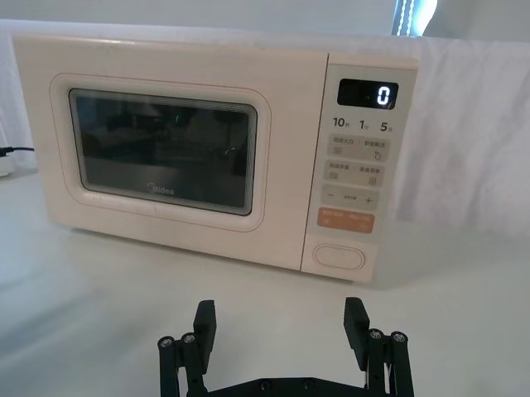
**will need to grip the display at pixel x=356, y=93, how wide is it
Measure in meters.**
~0.023 meters

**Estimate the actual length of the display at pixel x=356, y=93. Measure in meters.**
~0.052 meters

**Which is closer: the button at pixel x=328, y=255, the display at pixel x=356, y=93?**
The display

